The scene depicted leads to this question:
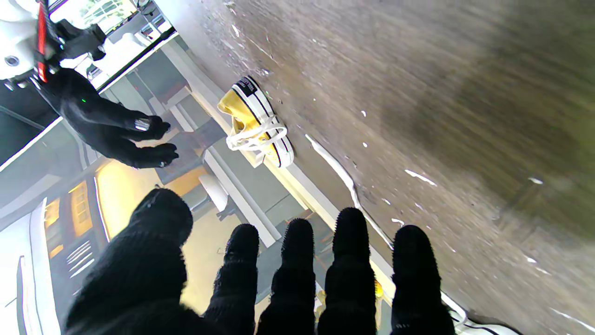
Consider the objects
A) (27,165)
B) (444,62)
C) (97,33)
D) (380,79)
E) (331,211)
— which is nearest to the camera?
(444,62)

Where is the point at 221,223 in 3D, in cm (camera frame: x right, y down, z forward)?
(-17.3, 11.1, 66.4)

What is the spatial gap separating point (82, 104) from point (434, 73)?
1.107 feet

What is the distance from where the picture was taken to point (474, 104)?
0.097 m

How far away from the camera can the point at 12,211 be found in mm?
795

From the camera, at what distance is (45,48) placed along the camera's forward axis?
0.849ft

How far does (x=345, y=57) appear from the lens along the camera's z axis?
0.489 ft

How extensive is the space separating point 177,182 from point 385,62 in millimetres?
711

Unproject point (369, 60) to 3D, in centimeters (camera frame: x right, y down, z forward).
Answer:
(4.2, -6.3, 13.2)

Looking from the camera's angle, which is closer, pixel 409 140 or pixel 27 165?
pixel 409 140

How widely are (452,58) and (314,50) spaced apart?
0.342 feet

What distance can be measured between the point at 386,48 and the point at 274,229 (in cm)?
54.3

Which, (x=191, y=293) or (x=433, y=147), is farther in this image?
(x=191, y=293)

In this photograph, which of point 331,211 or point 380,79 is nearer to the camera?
point 380,79

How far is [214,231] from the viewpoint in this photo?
66.0 cm

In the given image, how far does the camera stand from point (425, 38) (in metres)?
0.095

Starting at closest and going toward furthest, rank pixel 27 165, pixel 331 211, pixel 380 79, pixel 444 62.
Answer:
pixel 444 62 < pixel 380 79 < pixel 331 211 < pixel 27 165

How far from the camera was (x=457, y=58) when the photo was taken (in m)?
0.090

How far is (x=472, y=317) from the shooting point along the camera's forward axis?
275 mm

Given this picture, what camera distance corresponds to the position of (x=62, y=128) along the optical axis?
894mm

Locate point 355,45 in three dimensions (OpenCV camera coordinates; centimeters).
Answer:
(3.5, -7.1, 13.3)

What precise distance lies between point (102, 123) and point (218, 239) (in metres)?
0.422

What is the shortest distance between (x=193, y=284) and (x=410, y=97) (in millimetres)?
647
